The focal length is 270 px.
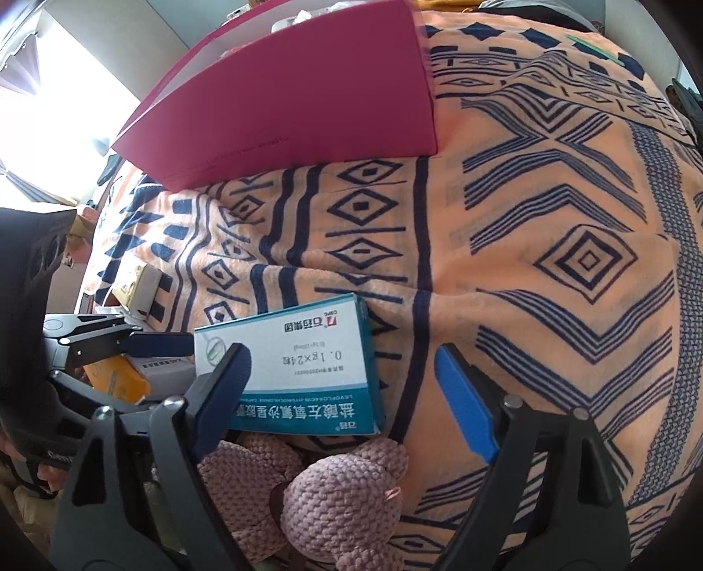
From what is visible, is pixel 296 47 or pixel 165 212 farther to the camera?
pixel 165 212

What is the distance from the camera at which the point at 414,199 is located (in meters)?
0.152

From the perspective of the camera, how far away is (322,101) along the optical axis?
0.132m

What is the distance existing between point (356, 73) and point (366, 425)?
0.168 m

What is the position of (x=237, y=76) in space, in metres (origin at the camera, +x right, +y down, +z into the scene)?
(-0.058, -0.113, 0.115)

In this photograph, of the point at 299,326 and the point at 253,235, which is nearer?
the point at 299,326

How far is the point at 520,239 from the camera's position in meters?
0.119

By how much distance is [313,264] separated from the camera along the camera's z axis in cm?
15.5

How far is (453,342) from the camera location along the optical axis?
0.115 meters

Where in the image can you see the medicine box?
(285, 373)

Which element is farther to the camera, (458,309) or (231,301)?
(231,301)

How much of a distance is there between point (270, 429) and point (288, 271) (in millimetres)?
89

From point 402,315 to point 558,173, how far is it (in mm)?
137

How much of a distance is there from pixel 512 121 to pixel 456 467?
0.723 ft

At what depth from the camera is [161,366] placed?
15.0 centimetres

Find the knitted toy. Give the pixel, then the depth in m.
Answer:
(333, 496), 0.076 m

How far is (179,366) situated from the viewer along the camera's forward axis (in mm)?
161

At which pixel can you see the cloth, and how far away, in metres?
(548, 228), 0.114 metres

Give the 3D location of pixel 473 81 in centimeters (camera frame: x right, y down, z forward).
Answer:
(11.4, -16.6, 16.6)

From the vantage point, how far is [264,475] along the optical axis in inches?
4.10
